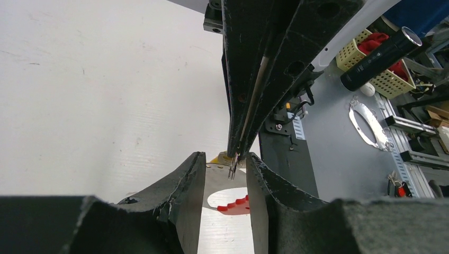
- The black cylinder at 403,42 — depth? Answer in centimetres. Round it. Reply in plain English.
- In this image, the depth of the black cylinder at 403,42 is roughly 60 centimetres.
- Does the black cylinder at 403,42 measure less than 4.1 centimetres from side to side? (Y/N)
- N
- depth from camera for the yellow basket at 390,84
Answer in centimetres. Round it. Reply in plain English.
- Looking through the camera, the yellow basket at 390,84 is about 80 centimetres away.
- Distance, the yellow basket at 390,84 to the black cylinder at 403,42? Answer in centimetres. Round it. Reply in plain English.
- The segment joining the yellow basket at 390,84 and the black cylinder at 403,42 has a length of 24 centimetres.
